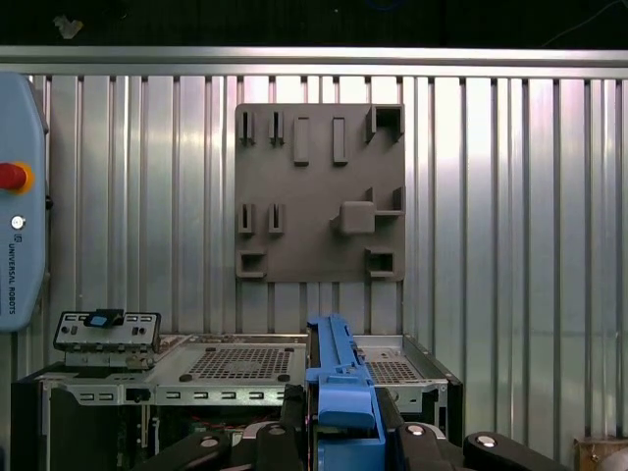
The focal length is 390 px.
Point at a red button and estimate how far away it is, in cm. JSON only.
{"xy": [12, 174], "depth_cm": 41.3}
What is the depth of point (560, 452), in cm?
48.5
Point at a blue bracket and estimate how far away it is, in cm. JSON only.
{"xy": [347, 399], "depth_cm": 12.1}
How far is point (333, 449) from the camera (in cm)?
11.4
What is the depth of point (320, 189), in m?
0.470
